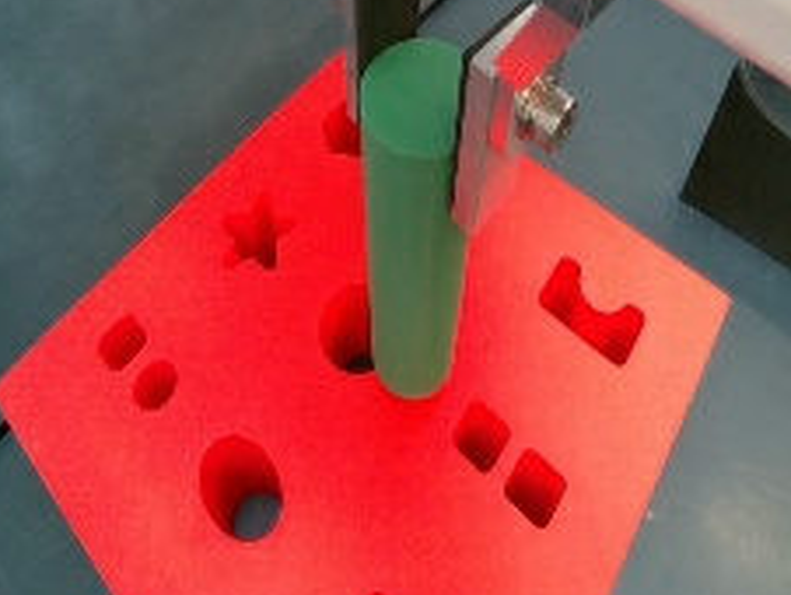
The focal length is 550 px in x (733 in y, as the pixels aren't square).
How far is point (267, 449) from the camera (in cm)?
21.6
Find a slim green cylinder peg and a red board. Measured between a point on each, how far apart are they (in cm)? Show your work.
Slim green cylinder peg: pixel (411, 96), depth ≈ 14.0 cm
Red board: pixel (488, 523), depth ≈ 20.1 cm
Difference across the image ≈ 10.8 cm
Depth difference = 20.1 - 14.0 = 6.1 cm
Straight-line distance = sqrt(difference across the image^2 + depth difference^2) = sqrt(10.8^2 + 6.1^2) = 12.4 cm
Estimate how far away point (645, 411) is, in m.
0.22
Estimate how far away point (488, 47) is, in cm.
11.2
